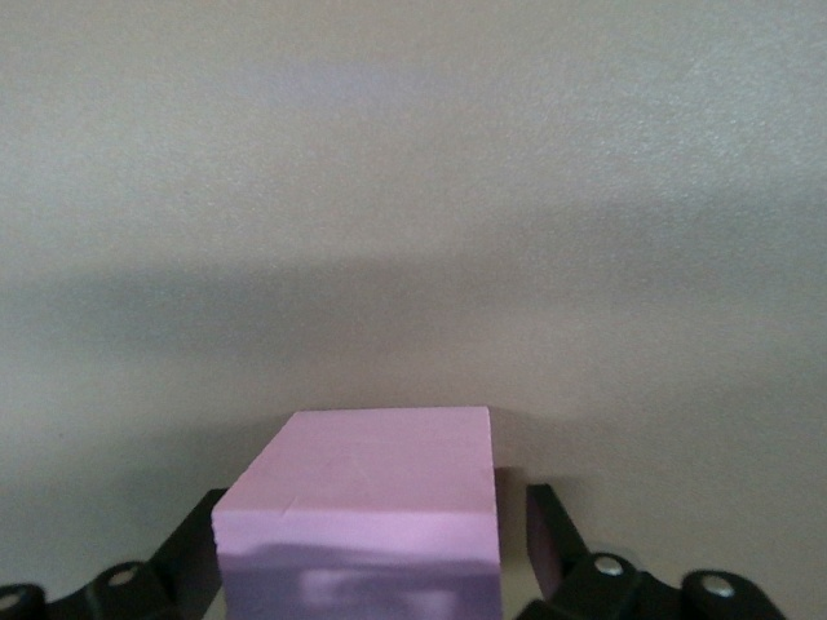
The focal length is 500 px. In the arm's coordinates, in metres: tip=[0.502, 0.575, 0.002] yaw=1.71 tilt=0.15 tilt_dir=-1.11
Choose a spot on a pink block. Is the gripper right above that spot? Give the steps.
Pink block: at (359, 517)
Going straight down, the gripper lands at: (384, 492)
Error right in the picture ≈ 0.007 m (measured parallel to the ground, though from here the point appears left of the landing spot)
Error up in the picture ≈ 0.026 m (measured parallel to the ground, though from here the point appears below the landing spot)
Picture right, in the arm's axes = (cos(yaw), sin(yaw)) = (cos(1.71), sin(1.71)) = (-0.139, 0.990)
Picture up, in the arm's axes = (-sin(yaw), cos(yaw)) = (-0.990, -0.139)
Move = error right * picture right + error up * picture up = 0.007 * (-0.139, 0.990) + 0.026 * (-0.990, -0.139) = (-0.027, 0.003) m
Target = tip + move = (0.502, 0.575) + (-0.027, 0.003) = (0.475, 0.578) m
Length of the move = sqrt((-0.027)^2 + 0.003^2) = 0.027 m
Lined up (within 0.02 m)? 0.027 >= 0.02, so no
